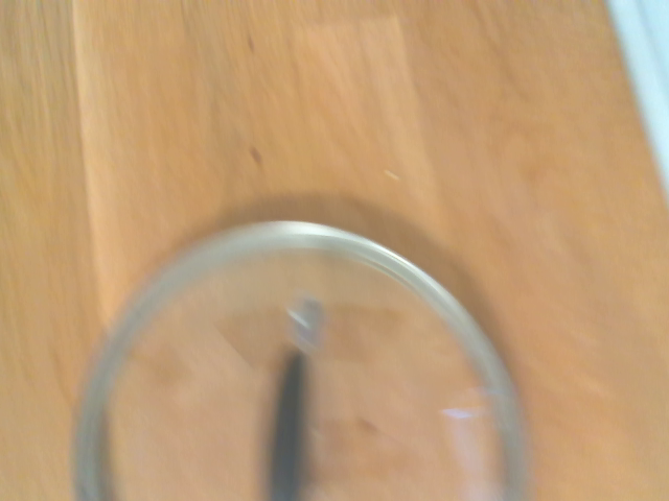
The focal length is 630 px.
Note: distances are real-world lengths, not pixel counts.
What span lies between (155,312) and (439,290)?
0.120m

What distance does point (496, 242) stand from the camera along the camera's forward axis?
0.896 ft

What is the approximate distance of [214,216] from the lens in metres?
0.275

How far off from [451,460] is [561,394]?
5.2 centimetres

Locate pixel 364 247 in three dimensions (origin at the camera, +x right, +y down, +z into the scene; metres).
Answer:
(0.012, 0.001, 0.270)

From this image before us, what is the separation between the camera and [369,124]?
28.7cm

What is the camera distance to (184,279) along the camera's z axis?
26.9 centimetres

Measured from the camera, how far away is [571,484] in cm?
24.5

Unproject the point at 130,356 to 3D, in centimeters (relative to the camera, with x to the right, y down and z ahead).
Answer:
(-8.5, 4.6, 26.3)

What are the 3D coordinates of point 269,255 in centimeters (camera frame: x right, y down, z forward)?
(-2.9, 0.4, 27.2)

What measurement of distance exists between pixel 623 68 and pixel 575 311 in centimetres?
12.0

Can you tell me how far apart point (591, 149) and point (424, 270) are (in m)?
0.095

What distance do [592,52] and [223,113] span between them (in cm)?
17.4

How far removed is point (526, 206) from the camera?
0.278m

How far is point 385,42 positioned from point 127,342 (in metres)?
0.177

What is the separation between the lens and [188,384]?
0.857 ft

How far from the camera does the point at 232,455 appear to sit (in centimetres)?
25.6

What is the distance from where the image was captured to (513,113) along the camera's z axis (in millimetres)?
290
